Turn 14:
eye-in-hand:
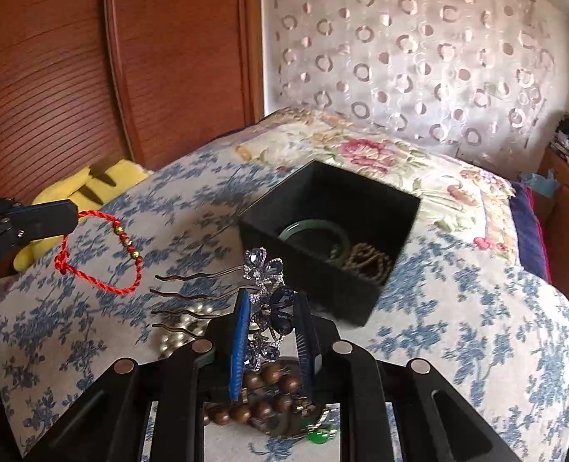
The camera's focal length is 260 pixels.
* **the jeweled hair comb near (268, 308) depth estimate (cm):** 12
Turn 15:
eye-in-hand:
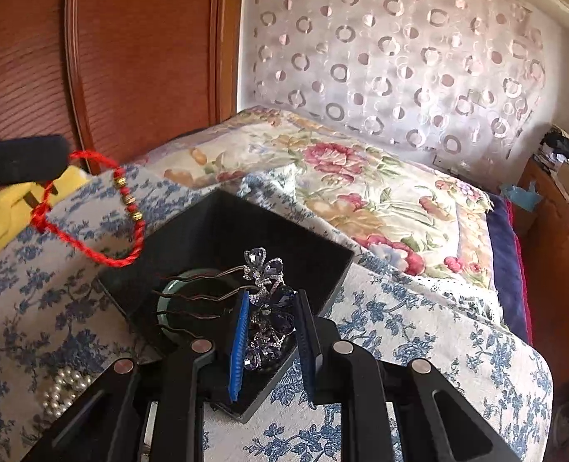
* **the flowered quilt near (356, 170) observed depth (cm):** 98
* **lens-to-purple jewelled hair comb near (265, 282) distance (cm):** 12
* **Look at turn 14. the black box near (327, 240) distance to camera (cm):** 26
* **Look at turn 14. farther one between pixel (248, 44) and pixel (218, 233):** pixel (248, 44)
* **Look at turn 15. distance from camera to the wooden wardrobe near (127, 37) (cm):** 59
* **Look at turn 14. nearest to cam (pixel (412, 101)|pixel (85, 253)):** pixel (85, 253)
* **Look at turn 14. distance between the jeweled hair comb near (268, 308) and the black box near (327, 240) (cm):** 15
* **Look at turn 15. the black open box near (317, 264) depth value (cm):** 19
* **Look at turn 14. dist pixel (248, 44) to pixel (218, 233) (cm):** 124
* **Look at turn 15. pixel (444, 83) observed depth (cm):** 130
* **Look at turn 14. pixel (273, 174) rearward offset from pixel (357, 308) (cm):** 18
